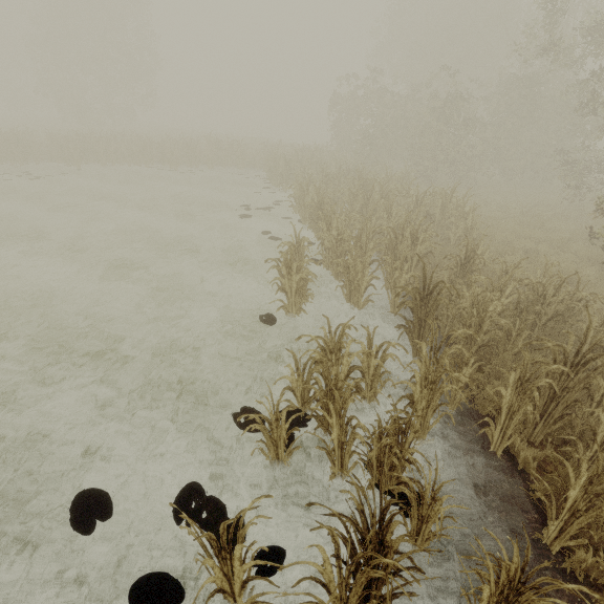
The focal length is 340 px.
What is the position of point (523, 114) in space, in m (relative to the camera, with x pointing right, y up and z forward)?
(11.68, 9.91, 17.89)

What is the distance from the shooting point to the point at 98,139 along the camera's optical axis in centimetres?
2049

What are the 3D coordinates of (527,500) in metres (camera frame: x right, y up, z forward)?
(2.76, -2.42, 4.27)

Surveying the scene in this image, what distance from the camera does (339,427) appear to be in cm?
402

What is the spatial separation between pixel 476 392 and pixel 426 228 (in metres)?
4.55

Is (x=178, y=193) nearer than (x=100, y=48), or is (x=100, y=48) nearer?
(x=178, y=193)

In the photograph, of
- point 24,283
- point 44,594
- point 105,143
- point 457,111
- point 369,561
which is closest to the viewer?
point 369,561

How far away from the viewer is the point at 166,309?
26.8 feet

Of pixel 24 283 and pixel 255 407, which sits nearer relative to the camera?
pixel 255 407

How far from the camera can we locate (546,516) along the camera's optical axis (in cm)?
412

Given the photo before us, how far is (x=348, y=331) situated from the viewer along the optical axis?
7.43 meters

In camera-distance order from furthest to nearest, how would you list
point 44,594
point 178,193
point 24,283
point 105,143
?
point 105,143, point 178,193, point 24,283, point 44,594

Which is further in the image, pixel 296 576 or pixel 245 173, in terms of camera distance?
pixel 245 173

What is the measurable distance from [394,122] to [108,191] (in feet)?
57.9

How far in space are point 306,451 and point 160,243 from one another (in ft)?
30.7

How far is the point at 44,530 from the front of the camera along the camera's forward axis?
3.96 meters

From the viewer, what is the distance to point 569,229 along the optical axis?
13.5m

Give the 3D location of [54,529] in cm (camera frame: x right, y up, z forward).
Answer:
(-297, -271, 398)

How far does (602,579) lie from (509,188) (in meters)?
21.2

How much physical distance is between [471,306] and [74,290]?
931 centimetres

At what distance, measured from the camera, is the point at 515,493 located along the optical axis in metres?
4.35

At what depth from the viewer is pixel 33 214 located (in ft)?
43.0
